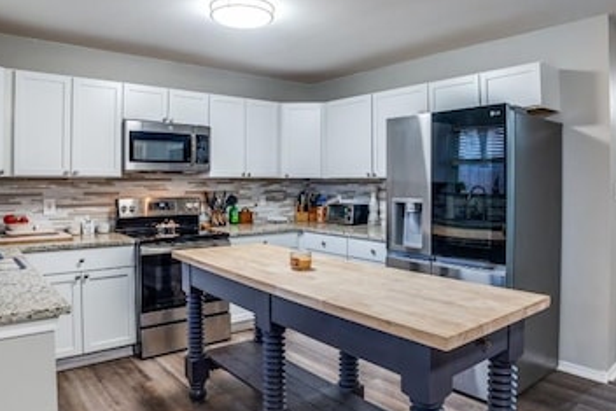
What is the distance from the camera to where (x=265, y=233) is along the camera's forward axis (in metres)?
4.36

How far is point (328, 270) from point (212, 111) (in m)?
2.56

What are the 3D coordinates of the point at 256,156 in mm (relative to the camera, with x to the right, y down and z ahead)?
(-501, -495, 4683)

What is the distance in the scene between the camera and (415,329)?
1.47m

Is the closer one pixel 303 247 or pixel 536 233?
pixel 536 233

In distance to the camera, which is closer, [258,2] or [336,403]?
[336,403]

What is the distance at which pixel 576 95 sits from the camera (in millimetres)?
3202

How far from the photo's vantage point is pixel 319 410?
2.28 metres

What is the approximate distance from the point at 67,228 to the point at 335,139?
8.16ft

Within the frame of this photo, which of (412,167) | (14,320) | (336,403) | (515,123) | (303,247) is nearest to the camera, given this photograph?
(14,320)

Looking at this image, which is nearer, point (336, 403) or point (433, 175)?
point (336, 403)

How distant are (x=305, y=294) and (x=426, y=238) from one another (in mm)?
1665

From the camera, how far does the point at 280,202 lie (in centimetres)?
529

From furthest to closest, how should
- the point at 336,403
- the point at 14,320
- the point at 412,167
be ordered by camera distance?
the point at 412,167
the point at 336,403
the point at 14,320

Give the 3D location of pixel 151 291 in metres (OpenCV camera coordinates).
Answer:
(-1.18, 0.64, 3.66)

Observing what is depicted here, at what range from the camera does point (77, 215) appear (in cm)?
401

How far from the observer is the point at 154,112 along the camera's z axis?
4072 mm

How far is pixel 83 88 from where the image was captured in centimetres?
373

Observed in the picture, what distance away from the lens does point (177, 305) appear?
3777mm

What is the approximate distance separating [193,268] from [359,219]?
217 centimetres

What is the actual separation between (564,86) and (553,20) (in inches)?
18.3

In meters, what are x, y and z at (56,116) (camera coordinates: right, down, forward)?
(-1.90, -0.69, 3.64)

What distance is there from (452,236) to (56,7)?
2.99 m
